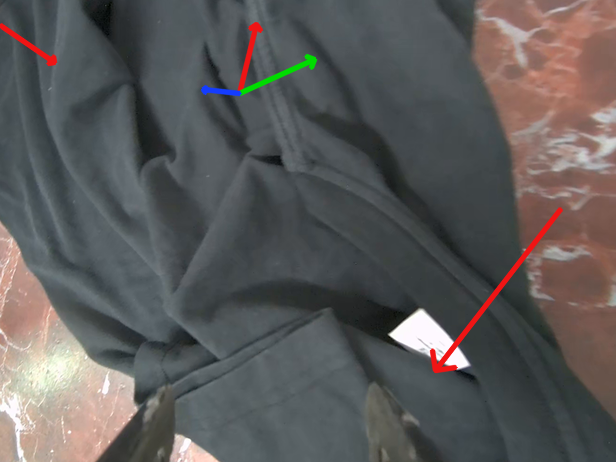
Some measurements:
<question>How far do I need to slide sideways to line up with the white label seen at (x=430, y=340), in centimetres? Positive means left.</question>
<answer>-8.0</answer>
